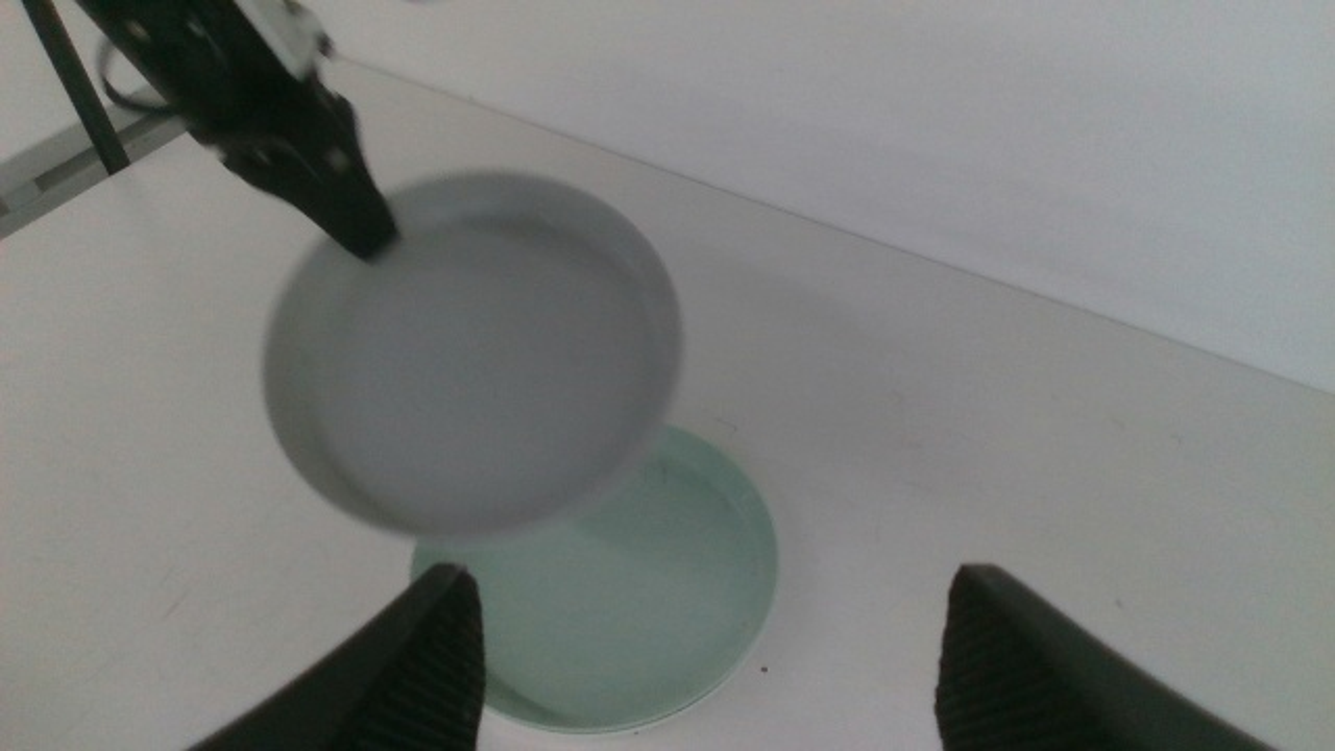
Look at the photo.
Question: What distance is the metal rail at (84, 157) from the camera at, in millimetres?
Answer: 811 mm

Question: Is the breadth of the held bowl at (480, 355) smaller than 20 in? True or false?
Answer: true

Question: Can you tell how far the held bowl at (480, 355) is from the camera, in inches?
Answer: 17.4 in

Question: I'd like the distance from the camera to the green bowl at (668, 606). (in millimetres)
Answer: 475 mm

